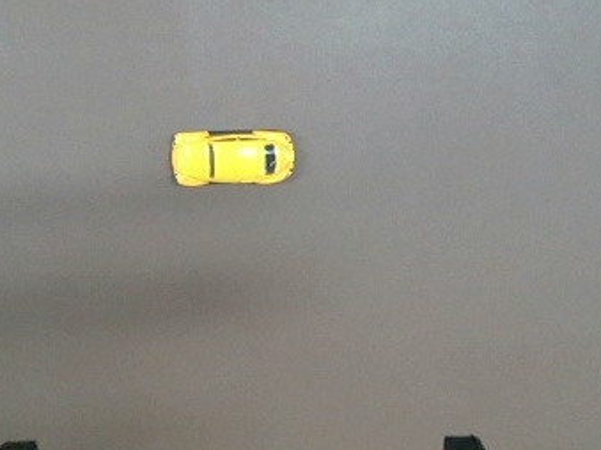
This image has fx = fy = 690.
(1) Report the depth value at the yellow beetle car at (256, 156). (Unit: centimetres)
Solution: 57.8
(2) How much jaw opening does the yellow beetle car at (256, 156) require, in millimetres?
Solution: 44
